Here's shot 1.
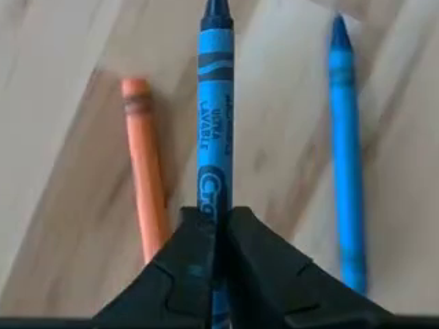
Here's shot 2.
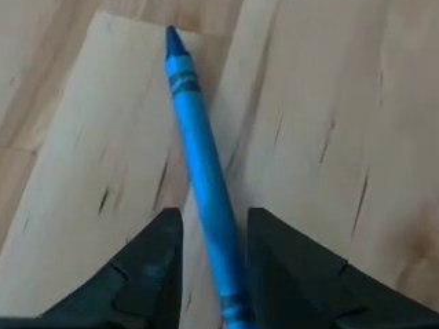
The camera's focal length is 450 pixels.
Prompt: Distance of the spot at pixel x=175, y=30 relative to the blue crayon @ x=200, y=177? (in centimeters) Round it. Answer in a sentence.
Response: I'd say 5 cm.

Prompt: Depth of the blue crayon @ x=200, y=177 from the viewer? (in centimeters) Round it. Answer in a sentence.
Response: The blue crayon @ x=200, y=177 sits about 12 cm away.

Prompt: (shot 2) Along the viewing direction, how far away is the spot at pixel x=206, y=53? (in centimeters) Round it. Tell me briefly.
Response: Looks like 13 cm.

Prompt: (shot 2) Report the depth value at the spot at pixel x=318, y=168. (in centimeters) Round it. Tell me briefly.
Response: About 13 cm.

